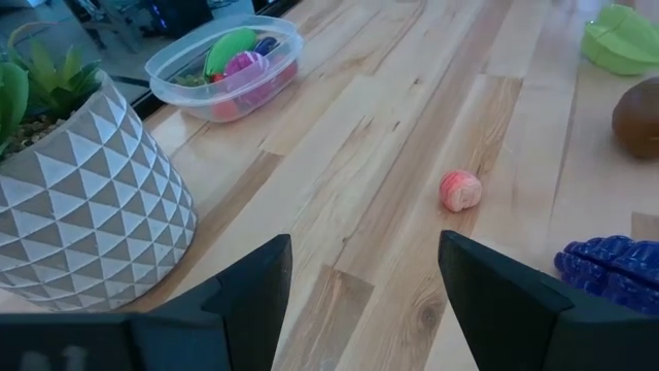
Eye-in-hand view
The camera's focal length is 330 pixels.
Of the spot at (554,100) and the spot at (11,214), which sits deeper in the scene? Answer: spot at (554,100)
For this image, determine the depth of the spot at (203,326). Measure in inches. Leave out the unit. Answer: 2.1
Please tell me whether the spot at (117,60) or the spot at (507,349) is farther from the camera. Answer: spot at (117,60)
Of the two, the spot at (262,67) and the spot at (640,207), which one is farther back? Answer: spot at (262,67)
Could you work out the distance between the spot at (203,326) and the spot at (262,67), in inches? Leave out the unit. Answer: 13.2
